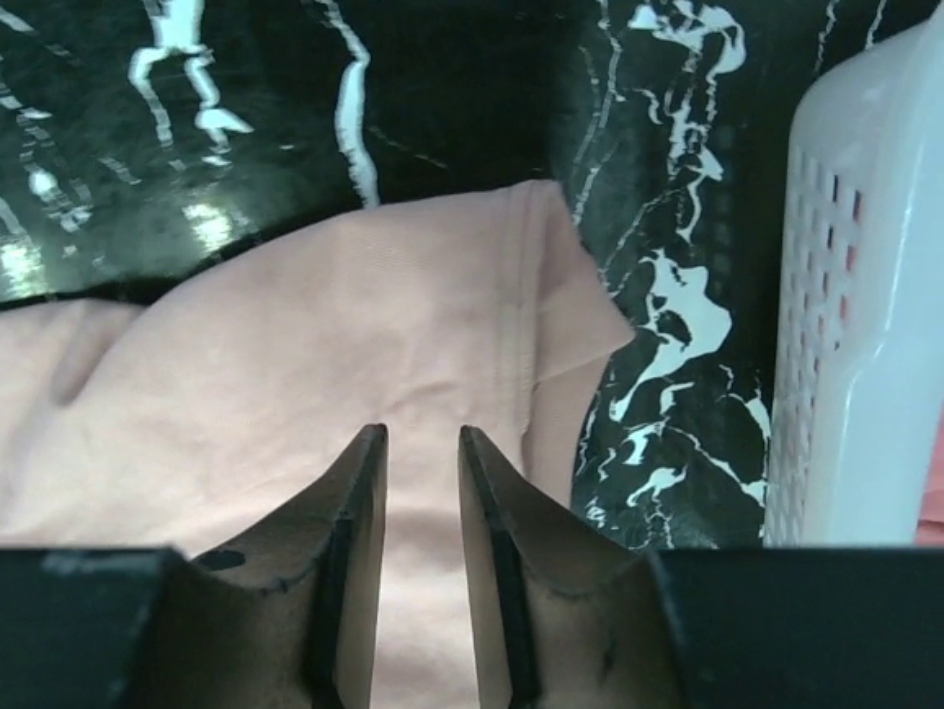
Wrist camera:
The lateral offset of the cloth seen at (74, 423) from the gripper fingertips is 10.7 cm to the left.
The arm's lateral step to align the jaws with the basket seen at (858, 391) is 6.4 cm to the right.
From where the picture was taken, the cloth seen at (74, 423) is about 19.5 cm away.
